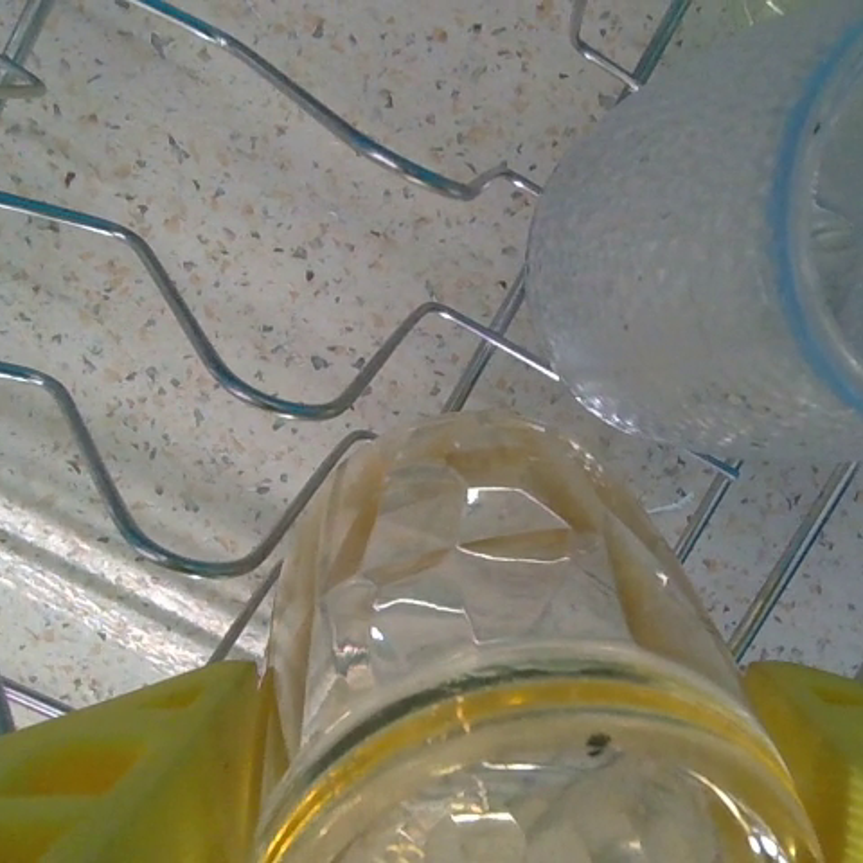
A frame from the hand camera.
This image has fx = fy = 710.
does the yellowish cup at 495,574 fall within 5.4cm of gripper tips yes
